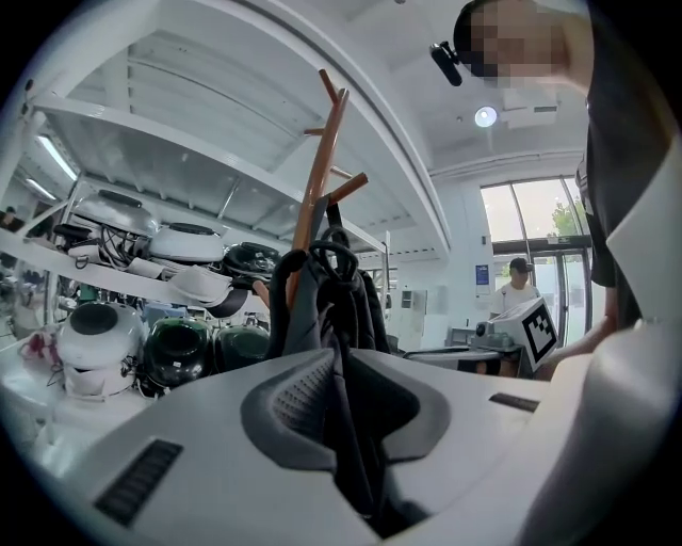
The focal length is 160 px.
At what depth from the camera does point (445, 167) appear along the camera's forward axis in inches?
131.35

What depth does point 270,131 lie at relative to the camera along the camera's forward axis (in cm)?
120.5

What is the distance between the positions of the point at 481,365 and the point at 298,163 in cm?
198.4

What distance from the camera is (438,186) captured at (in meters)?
3.795

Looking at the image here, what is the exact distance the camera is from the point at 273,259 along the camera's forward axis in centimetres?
64.7

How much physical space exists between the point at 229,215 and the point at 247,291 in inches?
26.92

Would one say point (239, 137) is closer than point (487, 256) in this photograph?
Yes

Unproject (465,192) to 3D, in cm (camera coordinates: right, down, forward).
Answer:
(325.4, -211.4, 339.7)

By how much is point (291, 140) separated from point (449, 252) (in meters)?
3.962

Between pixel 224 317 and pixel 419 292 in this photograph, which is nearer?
pixel 224 317

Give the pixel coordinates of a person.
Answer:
(518, 291)

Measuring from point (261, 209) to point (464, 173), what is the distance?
4.831m

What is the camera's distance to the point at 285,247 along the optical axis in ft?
4.084

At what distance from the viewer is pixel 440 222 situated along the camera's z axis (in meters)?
2.595

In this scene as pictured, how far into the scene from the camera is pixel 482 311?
2945mm

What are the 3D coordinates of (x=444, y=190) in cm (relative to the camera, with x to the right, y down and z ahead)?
(280.9, -224.4, 369.5)

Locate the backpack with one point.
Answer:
(330,293)

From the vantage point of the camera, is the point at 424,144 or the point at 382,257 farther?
the point at 424,144

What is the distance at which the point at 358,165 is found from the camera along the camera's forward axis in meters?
1.588
